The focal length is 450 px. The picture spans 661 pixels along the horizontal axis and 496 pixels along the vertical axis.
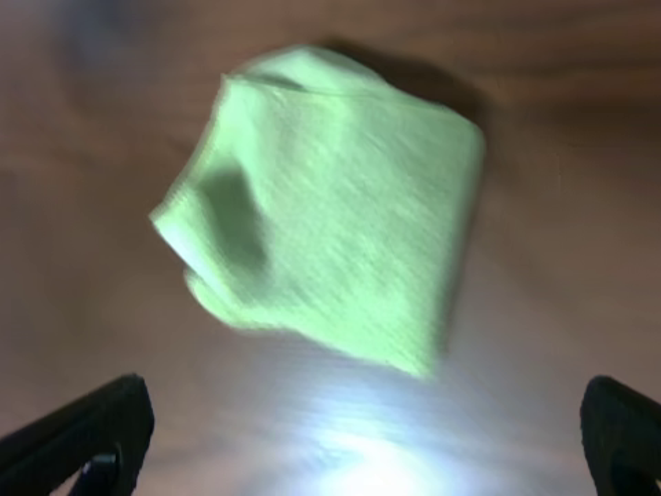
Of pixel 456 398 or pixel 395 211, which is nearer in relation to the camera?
pixel 395 211

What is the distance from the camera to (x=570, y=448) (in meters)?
0.209

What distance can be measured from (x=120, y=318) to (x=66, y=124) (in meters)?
0.146

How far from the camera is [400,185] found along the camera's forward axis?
204 mm

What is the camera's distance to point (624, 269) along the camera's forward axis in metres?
0.201

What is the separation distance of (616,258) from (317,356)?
16.4 cm

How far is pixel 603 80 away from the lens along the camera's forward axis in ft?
0.674

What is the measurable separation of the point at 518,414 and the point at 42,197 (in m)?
0.350

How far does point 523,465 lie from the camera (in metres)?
0.217

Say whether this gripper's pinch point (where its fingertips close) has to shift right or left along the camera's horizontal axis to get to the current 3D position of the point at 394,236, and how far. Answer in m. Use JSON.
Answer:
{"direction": "right", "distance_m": 0.024}

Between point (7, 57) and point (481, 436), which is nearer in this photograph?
point (481, 436)

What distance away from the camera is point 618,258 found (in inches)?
7.96

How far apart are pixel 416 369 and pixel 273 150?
0.438 ft

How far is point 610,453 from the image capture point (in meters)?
0.080

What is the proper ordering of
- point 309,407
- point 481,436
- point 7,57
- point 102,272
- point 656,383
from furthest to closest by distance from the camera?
point 7,57, point 102,272, point 309,407, point 481,436, point 656,383

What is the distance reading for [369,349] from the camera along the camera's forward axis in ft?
0.728

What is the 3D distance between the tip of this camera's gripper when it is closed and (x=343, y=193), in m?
0.134

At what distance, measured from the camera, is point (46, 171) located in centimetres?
33.8

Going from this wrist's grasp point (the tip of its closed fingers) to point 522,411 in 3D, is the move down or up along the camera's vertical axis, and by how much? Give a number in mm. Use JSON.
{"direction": "down", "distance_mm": 47}

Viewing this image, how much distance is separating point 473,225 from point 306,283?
91 mm

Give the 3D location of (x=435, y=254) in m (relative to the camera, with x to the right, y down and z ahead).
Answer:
(0.050, 0.003, 0.209)

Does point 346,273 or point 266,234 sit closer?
point 346,273

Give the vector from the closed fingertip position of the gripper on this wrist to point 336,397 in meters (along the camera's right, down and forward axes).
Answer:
(-0.002, 0.050, 0.159)

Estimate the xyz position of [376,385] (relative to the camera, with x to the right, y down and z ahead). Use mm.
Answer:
(26, 75, 245)

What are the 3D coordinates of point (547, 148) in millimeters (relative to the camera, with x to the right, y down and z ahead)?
(108, -50, 215)

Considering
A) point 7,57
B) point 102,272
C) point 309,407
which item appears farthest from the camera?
point 7,57
